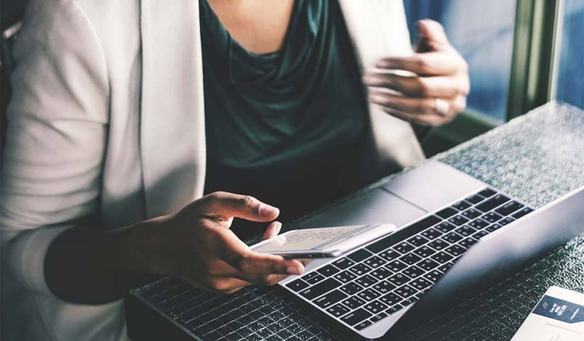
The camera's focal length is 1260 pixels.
The laptop trackpad near 366,211 or the white smartphone near 322,241: which one is nearer the camera?
the white smartphone
Report the depth value at the keyboard key near 320,289. Measure in mm. No need to be exact.
1164 millimeters
What depth does the camera see the laptop keyboard near 405,262 at in mm? No need to be exact.
1199 millimeters
